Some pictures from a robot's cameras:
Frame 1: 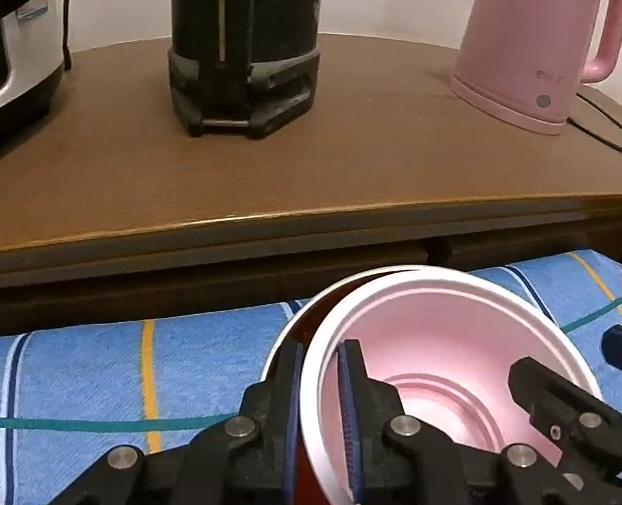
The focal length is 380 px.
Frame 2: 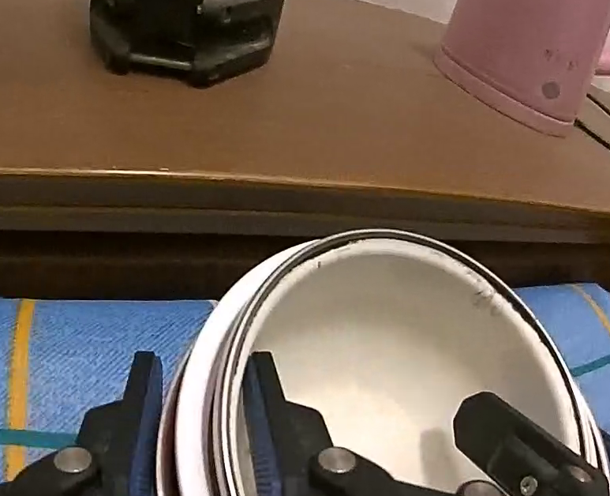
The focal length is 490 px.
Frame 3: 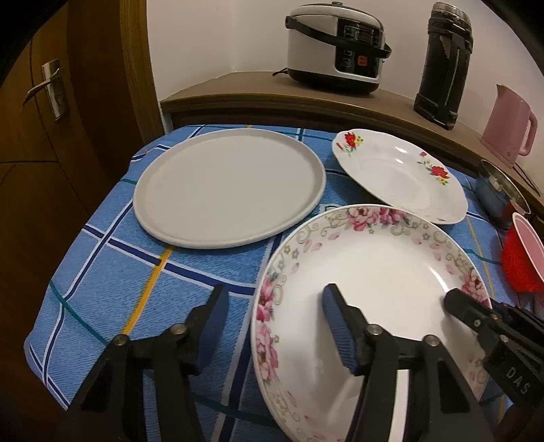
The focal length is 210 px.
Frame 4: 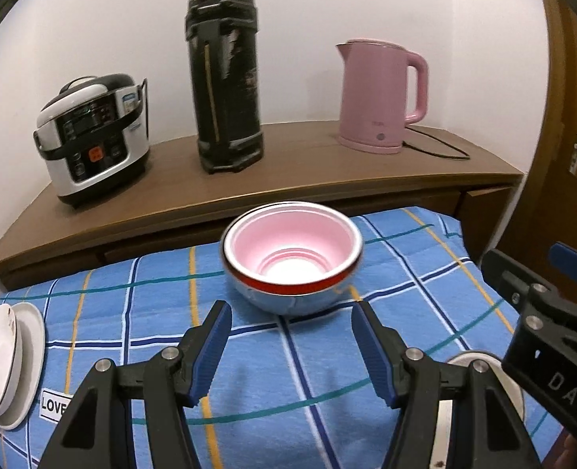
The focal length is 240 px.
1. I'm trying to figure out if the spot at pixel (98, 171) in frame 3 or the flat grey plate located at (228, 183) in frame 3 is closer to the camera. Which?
the flat grey plate located at (228, 183) in frame 3
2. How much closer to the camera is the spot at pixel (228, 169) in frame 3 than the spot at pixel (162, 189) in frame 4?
11cm
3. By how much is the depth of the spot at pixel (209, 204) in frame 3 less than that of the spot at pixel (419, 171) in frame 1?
5cm
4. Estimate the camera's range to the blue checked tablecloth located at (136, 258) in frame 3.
14cm
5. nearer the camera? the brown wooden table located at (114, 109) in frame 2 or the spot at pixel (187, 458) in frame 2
the spot at pixel (187, 458) in frame 2
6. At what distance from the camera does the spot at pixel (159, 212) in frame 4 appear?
28cm
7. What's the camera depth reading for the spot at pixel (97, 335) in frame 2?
16cm
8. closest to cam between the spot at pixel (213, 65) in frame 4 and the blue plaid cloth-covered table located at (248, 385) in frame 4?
the blue plaid cloth-covered table located at (248, 385) in frame 4
